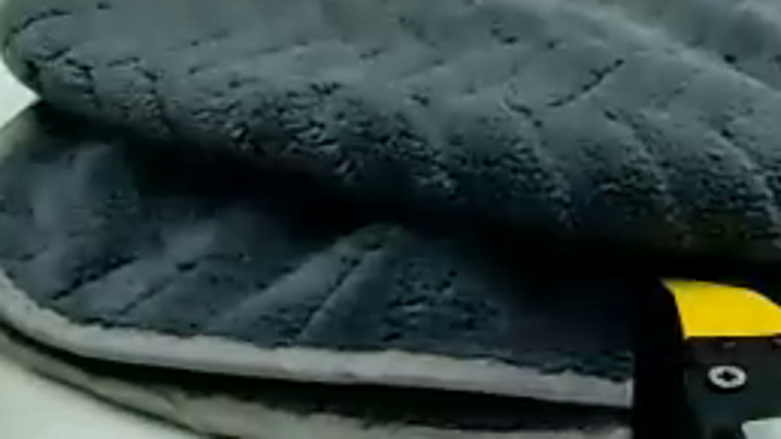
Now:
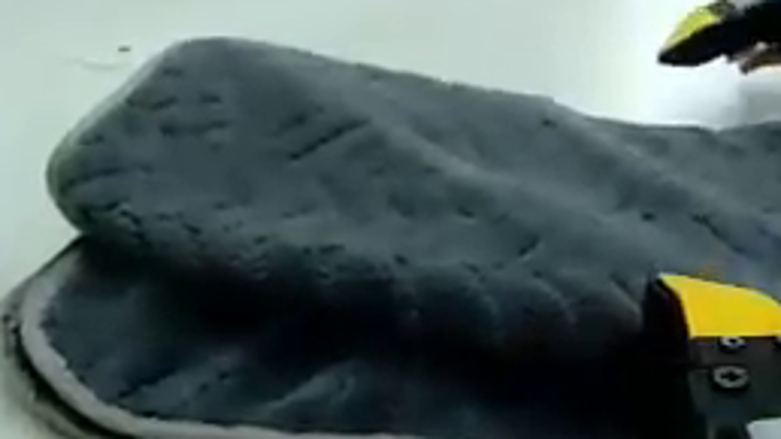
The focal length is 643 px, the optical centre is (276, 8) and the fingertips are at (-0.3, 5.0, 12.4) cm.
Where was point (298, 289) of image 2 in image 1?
[282, 146]
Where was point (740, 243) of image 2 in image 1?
out of view
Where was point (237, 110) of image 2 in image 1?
out of view
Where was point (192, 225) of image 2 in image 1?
[150, 70]
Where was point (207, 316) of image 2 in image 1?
[169, 190]
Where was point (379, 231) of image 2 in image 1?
[392, 64]
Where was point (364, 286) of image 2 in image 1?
[370, 138]
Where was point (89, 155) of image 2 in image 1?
out of view
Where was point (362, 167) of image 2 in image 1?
out of view
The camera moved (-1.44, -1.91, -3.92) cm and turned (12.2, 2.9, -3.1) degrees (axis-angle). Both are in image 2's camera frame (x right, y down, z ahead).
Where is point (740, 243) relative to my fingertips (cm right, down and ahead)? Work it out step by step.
In image 1: out of view, so can't triangulate
Depth ~ 15.3 cm
Right of the camera ~ 14.6 cm
Down from the camera ~ 7.4 cm
Offset = (right, down, depth) - fingertips = (14.6, 7.4, 15.3) - (-0.3, 5.0, 12.4) = (14.9, 2.4, 2.9) cm
Would closing now pinch that exact spot? no
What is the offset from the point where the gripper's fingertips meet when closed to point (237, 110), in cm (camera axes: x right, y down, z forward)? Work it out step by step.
In image 1: out of view, so can't triangulate
Depth ~ 21.5 cm
Right of the camera = (x - centre x) * depth / focal length = (237 - 276) * 21.5 / 643 = -1.3 cm
Down from the camera = (y - centre y) * depth / focal length = (110 - 8) * 21.5 / 643 = 3.4 cm
Offset = (right, down, depth) - fingertips = (-1.3, 3.4, 21.5) - (-0.3, 5.0, 12.4) = (-1.0, -1.6, 9.1) cm
Would closing now pinch that exact spot? no
